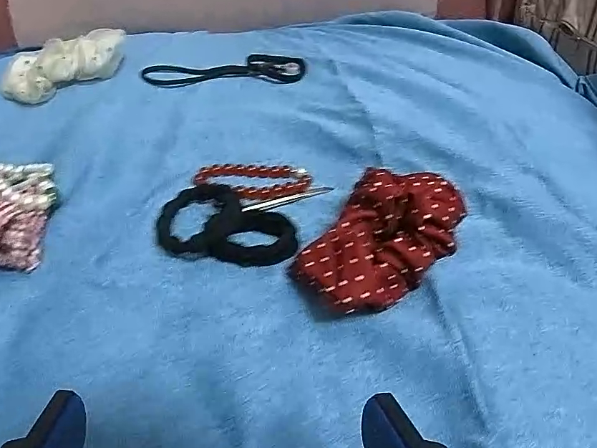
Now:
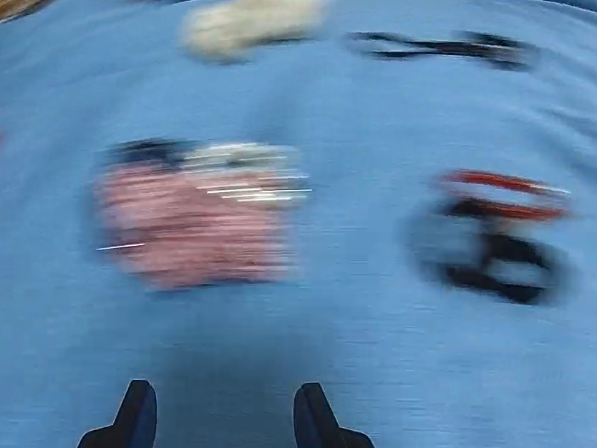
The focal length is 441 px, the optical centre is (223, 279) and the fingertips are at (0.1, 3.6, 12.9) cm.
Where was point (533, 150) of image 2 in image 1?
[285, 141]
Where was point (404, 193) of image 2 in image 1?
[147, 189]
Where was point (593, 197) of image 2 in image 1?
[341, 170]
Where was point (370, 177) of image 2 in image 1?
[121, 180]
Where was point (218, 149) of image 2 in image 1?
out of view
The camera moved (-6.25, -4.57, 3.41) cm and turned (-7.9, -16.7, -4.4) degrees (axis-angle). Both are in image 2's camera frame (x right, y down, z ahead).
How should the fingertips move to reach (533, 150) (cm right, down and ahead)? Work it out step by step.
Same point in image 1: (285, 141)
Lens distortion: too large to triangulate
Depth ≈ 21.9 cm
Right of the camera ≈ 19.6 cm
Down from the camera ≈ -8.1 cm
From the fingertips = (right, down, depth) − fingertips = (19.6, -8.1, 21.9) − (0.1, 3.6, 12.9) = (19.5, -11.7, 9.0) cm
Would the fingertips close on that exact spot? no
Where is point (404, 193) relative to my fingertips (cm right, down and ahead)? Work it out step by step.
Same point in image 1: (147, 189)
Lens distortion: too large to triangulate
Depth ≈ 22.6 cm
Right of the camera ≈ 10.0 cm
Down from the camera ≈ -4.8 cm
From the fingertips = (right, down, depth) − fingertips = (10.0, -4.8, 22.6) − (0.1, 3.6, 12.9) = (9.9, -8.4, 9.7) cm
Would the fingertips close on that exact spot? no
